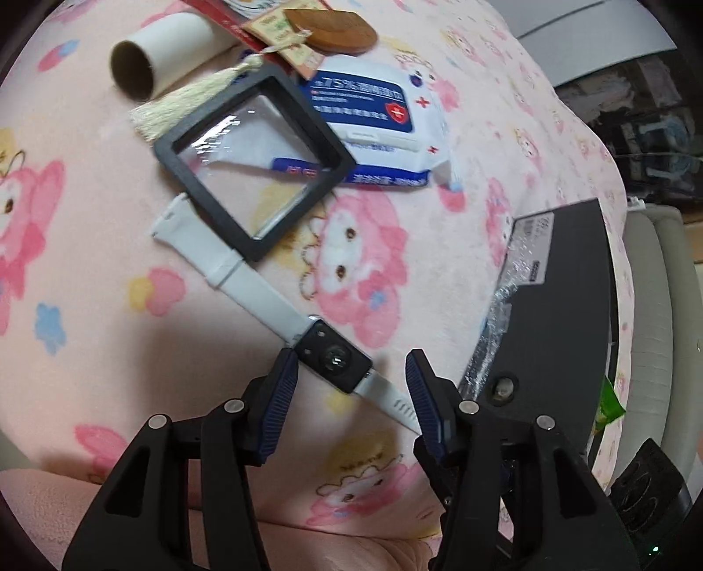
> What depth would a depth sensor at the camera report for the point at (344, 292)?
13.9 cm
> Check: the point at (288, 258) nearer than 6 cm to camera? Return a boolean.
false
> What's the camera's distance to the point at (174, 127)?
8.2 cm
